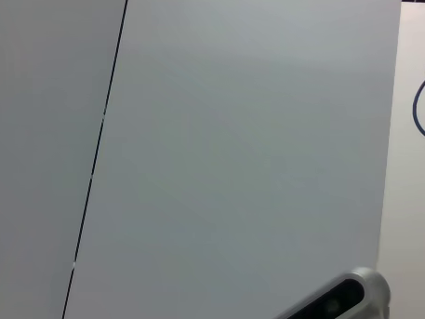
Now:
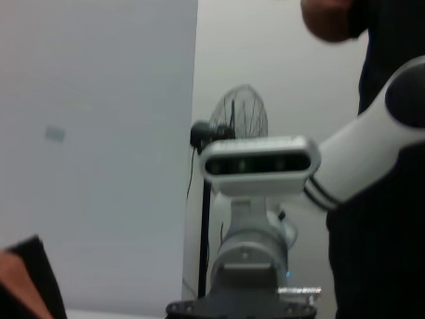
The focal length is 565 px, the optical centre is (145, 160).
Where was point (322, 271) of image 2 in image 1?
out of view
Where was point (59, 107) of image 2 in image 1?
[215, 308]
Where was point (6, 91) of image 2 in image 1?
[157, 281]
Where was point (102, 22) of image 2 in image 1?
[273, 219]
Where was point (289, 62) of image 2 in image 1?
out of view
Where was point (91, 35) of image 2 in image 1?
[259, 232]
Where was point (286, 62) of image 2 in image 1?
[422, 251]
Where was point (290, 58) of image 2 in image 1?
out of view
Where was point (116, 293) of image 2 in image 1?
out of view
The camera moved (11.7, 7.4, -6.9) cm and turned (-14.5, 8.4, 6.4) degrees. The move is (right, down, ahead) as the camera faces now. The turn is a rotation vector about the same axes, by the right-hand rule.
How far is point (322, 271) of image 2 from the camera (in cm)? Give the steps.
In image 1: out of view, so can't triangulate
Depth ≈ 233.4 cm
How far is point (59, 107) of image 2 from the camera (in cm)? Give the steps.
In image 1: (215, 308)
Lens distortion: small
With the camera's turn undone = (215, 308) rotated by (14.5, -8.4, -6.4) degrees = (138, 157)
Disparity in x = 138 − 59 = 79 px
Pixels from centre = 138 − 145 = -7 px
Depth = (focal length × move right − pixels from centre × move ahead) / disparity = (565 × 11.7 − (-7) × (-6.9)) / 79 = (6610.5 − 48.3) / 79 = 6562.2 / 79 = 83.1 cm
